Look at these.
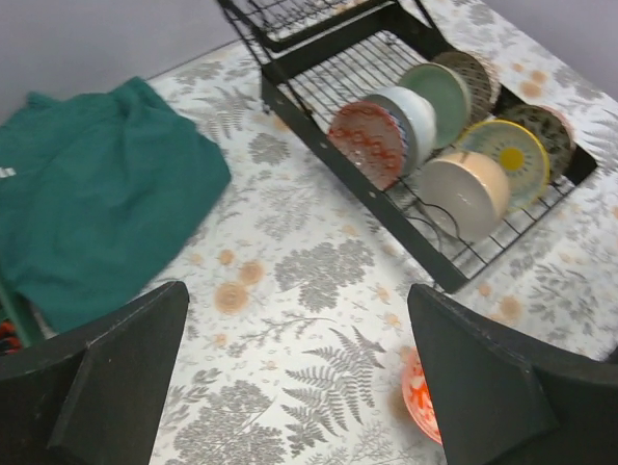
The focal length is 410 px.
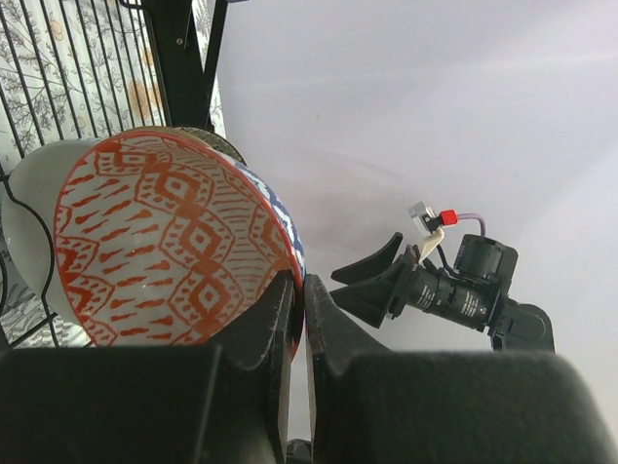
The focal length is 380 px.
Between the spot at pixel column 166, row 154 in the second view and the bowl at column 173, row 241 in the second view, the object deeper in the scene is the bowl at column 173, row 241 in the second view.
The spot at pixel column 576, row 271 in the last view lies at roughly 666 mm from the camera.
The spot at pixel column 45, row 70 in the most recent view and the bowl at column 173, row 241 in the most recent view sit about 193 mm from each other.
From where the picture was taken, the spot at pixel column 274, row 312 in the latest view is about 102 mm away.
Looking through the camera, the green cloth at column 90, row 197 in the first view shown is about 485 mm away.
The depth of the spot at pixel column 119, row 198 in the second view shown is 163 mm.
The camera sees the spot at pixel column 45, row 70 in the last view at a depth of 268 mm.
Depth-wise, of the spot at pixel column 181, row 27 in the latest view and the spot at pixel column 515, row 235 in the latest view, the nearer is the spot at pixel column 181, row 27 in the latest view.
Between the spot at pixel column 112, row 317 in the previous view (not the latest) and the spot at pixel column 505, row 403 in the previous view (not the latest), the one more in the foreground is the spot at pixel column 505, row 403 in the previous view (not the latest).
